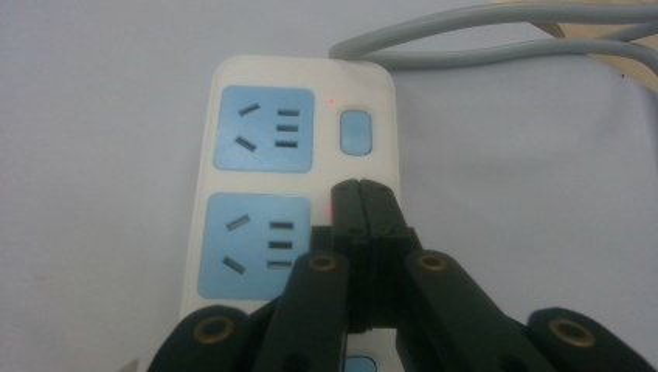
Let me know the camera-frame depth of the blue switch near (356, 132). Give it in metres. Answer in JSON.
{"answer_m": 0.124}
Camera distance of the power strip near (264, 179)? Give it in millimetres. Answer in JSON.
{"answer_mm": 116}
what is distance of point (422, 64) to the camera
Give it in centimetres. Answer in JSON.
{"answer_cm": 16.6}
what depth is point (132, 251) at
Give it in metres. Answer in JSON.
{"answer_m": 0.135}
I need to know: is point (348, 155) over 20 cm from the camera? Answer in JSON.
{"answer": false}
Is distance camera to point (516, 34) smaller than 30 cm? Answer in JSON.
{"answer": true}
